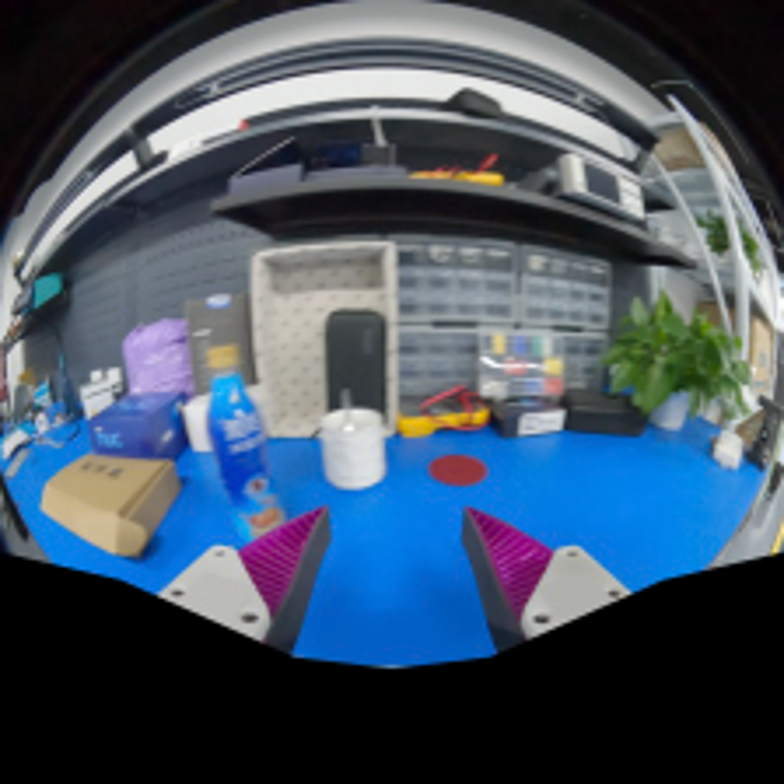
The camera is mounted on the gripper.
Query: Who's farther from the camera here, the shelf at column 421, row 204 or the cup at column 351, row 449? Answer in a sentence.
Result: Comparing the cup at column 351, row 449 and the shelf at column 421, row 204, the more distant object is the shelf.
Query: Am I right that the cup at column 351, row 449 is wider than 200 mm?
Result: nope
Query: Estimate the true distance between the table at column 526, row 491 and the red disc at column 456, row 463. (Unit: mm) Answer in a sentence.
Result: The segment joining the table at column 526, row 491 and the red disc at column 456, row 463 has a length of 122 mm.
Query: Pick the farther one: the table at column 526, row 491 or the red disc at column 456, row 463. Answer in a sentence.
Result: Comparing how far the table at column 526, row 491 and the red disc at column 456, row 463 are from the camera, the farther is the red disc.
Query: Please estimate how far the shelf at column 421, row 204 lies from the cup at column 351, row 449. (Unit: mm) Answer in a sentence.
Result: The actual distance between the shelf at column 421, row 204 and the cup at column 351, row 449 is close to 472 mm.
